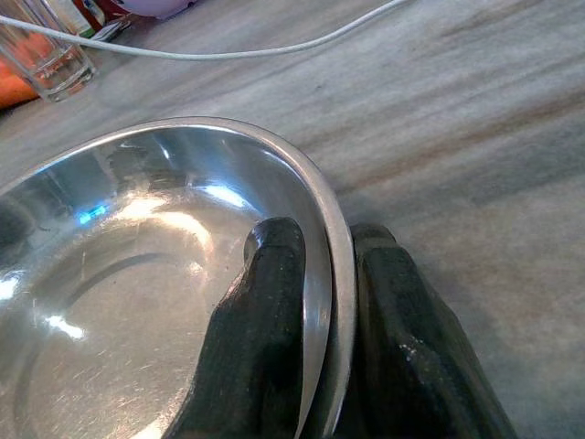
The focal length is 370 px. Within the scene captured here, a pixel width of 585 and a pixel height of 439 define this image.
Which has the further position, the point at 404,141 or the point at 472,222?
the point at 404,141

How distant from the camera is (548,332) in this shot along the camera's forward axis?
0.253 ft

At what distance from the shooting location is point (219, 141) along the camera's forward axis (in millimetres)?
142

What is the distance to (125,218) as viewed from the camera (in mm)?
172

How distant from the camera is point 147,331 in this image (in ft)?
0.427

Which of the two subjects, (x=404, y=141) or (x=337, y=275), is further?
(x=404, y=141)

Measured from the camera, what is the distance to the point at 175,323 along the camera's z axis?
0.421 ft

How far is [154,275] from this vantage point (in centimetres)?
15.0

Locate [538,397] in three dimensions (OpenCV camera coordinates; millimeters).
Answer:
(46, 35, 70)

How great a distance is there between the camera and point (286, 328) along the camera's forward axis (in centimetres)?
6.2

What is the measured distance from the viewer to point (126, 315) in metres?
0.140

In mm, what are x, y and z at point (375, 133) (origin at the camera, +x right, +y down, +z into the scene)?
(29, -30, 137)

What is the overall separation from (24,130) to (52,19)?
12.2 cm

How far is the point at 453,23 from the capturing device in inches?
6.38

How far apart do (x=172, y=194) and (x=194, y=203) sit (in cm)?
1.3

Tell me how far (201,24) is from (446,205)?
34.2cm

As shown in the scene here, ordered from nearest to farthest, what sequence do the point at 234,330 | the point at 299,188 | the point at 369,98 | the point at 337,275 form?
the point at 234,330 < the point at 337,275 < the point at 299,188 < the point at 369,98

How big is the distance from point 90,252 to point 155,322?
6.0 centimetres

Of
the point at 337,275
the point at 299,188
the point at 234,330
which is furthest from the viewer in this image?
the point at 299,188

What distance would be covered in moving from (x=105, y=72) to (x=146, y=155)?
0.263 m

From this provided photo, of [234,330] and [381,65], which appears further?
[381,65]

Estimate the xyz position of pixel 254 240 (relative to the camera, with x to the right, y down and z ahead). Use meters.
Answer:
(-0.010, 0.007, 0.092)

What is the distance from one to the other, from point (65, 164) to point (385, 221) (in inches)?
5.62
